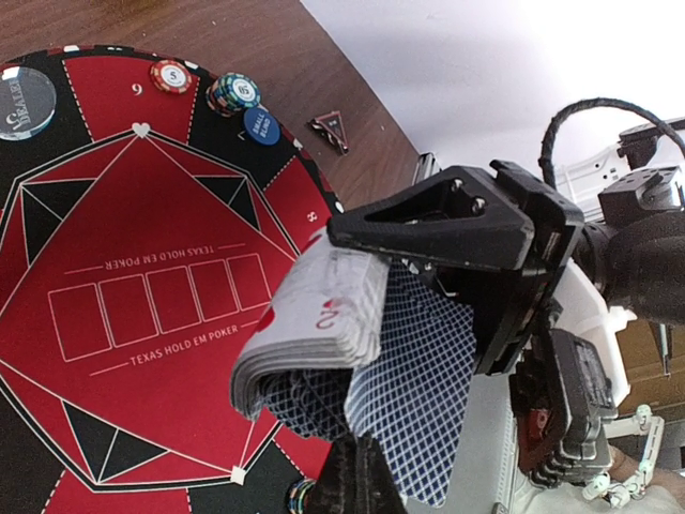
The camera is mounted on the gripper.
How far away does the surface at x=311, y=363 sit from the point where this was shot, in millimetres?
I'd estimate 94 mm.
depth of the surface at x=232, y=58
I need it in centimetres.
I'd say 35.3 cm.
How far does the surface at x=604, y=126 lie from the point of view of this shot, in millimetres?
It's 566 mm away.
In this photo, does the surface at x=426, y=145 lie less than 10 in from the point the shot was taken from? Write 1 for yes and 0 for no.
0
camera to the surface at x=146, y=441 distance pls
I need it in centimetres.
The surface at x=146, y=441 sits about 19.7 cm away.
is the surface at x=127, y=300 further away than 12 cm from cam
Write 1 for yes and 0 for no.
1
